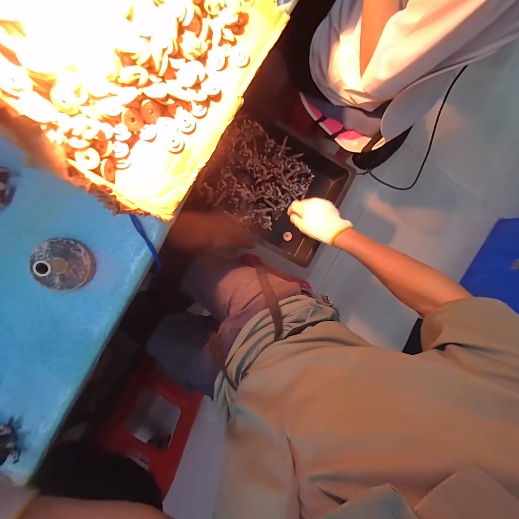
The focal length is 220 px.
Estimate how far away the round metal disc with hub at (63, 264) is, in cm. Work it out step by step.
Edges: (29, 264), (96, 264)
Real size: about 9.6 cm
Apparent size = 96 - 29 = 67 px
Distance from the camera = focal length * real size / apparent size = 220 * 9.6 / 67 = 31.5 cm
